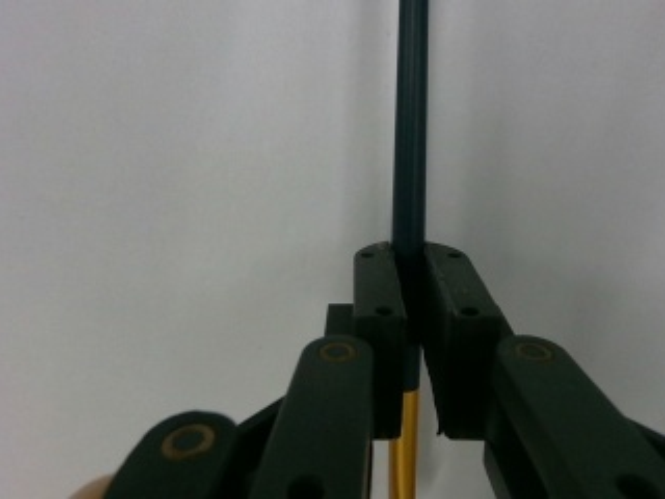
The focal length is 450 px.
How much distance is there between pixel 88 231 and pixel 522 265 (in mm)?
121

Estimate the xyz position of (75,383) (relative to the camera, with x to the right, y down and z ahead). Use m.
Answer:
(-0.079, 0.041, 0.145)

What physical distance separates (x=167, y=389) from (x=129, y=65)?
0.09m

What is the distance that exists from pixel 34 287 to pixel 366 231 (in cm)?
9.8

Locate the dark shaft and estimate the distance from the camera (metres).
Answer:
[408, 125], 0.106 metres

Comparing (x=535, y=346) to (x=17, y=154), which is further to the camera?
(x=17, y=154)

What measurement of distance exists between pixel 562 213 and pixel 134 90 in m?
0.12

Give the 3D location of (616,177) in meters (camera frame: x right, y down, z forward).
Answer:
(0.074, -0.019, 0.112)

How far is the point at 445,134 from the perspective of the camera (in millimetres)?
113

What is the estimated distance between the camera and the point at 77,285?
0.445ft

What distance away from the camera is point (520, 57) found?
0.348 ft

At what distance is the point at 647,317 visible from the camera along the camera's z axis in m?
0.12

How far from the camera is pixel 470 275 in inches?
3.34

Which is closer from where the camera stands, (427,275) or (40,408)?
(427,275)

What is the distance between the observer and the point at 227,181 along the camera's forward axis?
122 mm

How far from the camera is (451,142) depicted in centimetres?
11.4

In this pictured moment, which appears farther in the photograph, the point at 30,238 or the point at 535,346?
the point at 30,238

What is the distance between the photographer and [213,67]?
114 mm
